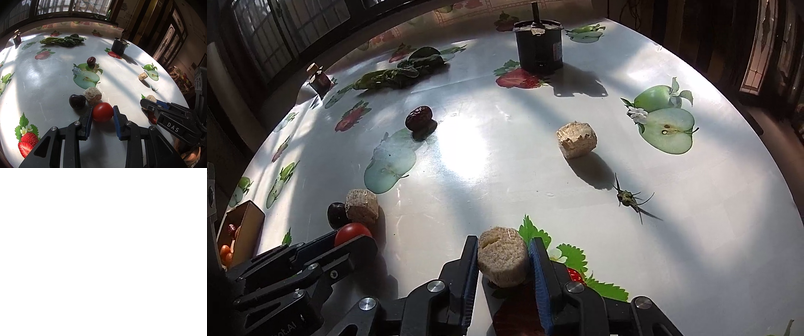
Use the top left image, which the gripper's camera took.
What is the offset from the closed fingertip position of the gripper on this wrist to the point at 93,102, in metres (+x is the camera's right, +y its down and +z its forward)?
(-0.017, -0.008, 0.002)

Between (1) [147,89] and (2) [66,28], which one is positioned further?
(2) [66,28]

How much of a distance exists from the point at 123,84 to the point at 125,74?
0.161 ft

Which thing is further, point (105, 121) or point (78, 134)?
point (105, 121)

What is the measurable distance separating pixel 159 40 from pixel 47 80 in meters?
2.637

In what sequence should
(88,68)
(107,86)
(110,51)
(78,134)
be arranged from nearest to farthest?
1. (78,134)
2. (107,86)
3. (88,68)
4. (110,51)

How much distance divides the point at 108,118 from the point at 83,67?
0.142 m

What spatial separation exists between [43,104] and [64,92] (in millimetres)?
47

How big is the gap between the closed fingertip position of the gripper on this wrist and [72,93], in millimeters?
63

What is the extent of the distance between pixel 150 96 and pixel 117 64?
0.490 feet

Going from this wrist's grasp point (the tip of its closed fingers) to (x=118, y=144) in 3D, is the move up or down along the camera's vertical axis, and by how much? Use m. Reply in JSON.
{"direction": "down", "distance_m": 0.058}

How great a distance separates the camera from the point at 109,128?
0.119 meters

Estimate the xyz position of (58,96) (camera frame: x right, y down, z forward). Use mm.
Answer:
(-81, 17, 128)

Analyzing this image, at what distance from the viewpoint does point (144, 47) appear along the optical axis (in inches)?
44.73

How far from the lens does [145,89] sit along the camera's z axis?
0.693ft

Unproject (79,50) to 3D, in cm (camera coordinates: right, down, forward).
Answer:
(-8.4, -12.9, 25.1)

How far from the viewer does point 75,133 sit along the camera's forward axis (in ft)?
0.207

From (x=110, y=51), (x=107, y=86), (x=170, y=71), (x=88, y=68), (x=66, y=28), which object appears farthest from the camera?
(x=170, y=71)

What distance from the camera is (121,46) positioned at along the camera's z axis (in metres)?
0.286

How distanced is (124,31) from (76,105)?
1.479 meters

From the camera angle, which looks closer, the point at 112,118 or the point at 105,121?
the point at 105,121

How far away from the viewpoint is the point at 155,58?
7.228 feet

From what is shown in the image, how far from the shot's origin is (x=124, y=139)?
2.57 inches

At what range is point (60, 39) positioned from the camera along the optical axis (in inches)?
9.46

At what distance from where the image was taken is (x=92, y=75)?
0.186m

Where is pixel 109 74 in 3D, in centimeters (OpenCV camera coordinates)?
(1.7, -3.4, 20.8)

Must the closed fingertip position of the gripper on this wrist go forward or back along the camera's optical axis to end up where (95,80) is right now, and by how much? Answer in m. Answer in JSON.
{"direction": "forward", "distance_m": 0.049}
